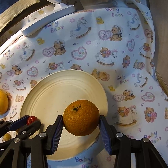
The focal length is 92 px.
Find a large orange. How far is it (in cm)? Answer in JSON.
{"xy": [81, 117], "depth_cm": 10.2}
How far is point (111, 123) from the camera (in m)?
0.156
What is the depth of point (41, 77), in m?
0.234
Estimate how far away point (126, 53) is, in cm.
17.8
